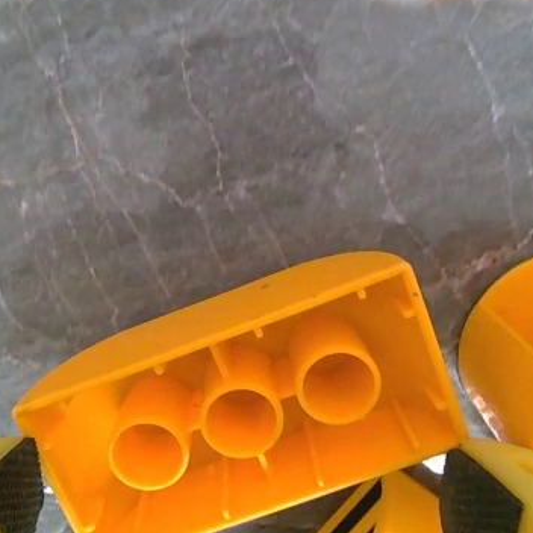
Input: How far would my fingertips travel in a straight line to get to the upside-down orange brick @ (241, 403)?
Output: About 1.0 centimeters.
